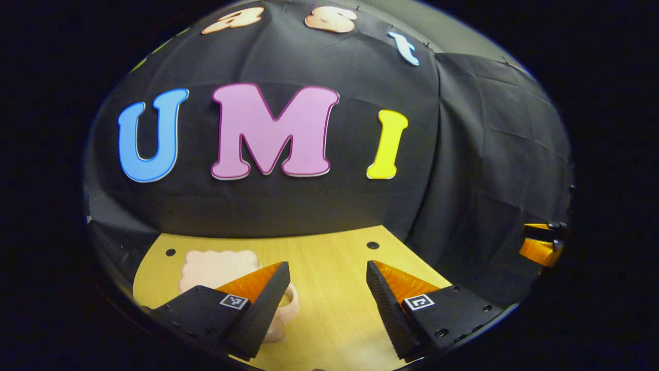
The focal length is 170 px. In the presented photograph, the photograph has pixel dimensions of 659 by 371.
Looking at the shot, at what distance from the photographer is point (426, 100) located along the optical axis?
577mm

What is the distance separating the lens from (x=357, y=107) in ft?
1.593

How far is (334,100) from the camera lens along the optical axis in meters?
0.433

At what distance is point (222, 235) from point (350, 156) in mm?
583

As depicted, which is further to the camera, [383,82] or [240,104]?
[383,82]

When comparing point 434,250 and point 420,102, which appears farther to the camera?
point 434,250

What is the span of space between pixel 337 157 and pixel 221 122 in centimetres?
38.6

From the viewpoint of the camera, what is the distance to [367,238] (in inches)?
26.82

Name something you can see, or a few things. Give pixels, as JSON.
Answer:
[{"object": "table", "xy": [329, 314]}, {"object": "pink suitcase", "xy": [216, 267]}]

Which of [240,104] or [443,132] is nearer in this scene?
[240,104]

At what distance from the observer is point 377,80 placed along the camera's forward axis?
465 mm

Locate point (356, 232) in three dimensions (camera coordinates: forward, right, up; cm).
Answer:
(72.4, 12.5, -22.5)

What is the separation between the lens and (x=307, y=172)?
0.502 metres

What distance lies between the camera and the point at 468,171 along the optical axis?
2.026 feet

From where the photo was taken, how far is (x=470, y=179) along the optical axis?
61.2cm

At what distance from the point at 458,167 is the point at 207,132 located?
3.530ft

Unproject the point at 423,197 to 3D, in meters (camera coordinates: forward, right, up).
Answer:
(0.824, 0.537, -0.056)

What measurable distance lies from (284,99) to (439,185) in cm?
87.1
